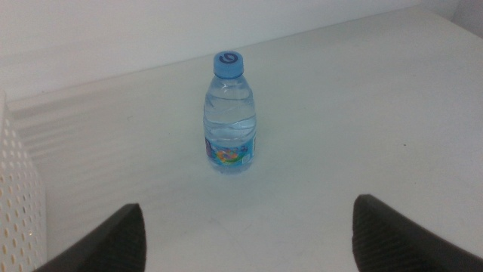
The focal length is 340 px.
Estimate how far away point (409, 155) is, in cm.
48.0
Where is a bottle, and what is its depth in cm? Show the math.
Pixel: (230, 117)
Endpoints: (204, 112), (254, 112)
Size in pixels = 254 - 204 = 50 px
True size: about 6.2 cm
Distance = focal length * true size / size in pixels = 340 * 6.2 / 50 = 42.2 cm
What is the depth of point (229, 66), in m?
0.364
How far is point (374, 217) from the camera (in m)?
0.103
